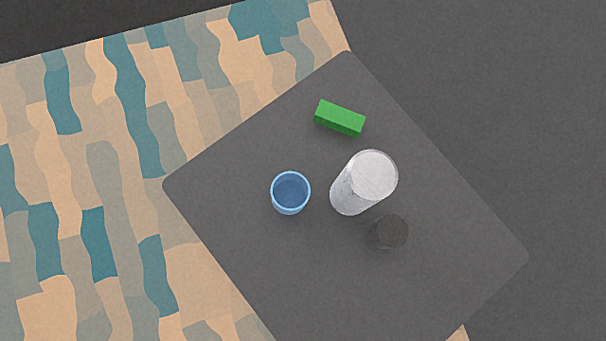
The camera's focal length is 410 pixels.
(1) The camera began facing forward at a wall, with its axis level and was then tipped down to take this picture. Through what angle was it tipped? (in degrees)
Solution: 76
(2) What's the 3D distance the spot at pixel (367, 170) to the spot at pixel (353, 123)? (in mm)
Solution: 140
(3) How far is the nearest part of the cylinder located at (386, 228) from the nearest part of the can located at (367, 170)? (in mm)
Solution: 19
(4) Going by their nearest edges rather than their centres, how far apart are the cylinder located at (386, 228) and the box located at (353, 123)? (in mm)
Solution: 112
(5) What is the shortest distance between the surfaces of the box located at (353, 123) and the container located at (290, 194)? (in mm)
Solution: 86
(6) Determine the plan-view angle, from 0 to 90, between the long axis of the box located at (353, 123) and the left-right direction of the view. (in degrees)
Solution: 21
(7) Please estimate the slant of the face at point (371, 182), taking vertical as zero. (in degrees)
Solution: 90
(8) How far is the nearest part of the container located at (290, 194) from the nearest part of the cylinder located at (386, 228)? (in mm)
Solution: 87
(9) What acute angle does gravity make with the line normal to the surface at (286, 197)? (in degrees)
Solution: 0
